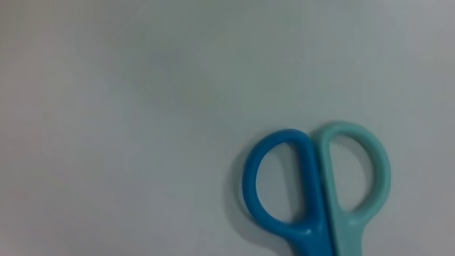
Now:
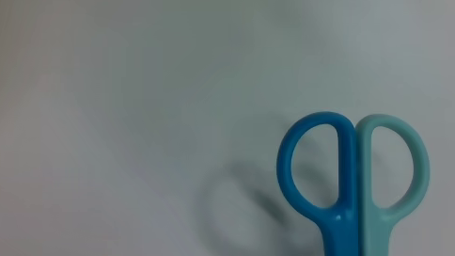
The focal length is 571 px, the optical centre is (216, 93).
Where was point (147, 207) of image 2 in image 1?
[161, 154]
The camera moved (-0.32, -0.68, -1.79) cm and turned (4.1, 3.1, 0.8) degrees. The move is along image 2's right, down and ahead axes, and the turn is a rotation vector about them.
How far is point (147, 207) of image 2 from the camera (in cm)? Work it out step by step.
Match in image 1: (161, 154)
Lens distortion: small
Corrected for the turn = (161, 154) rotated by (-4.1, -3.1, -0.8) degrees = (130, 197)
Disparity in x = 130 - 147 = -17 px
Pixels from centre = 130 - 216 = -86 px
Depth = (focal length * move right - pixels from centre * move ahead) / disparity = (571 * (-0.32) - (-86) * (-1.79)) / (-17) = (-182.72 - 153.94) / (-17) = -336.66 / (-17) = 19.8 cm
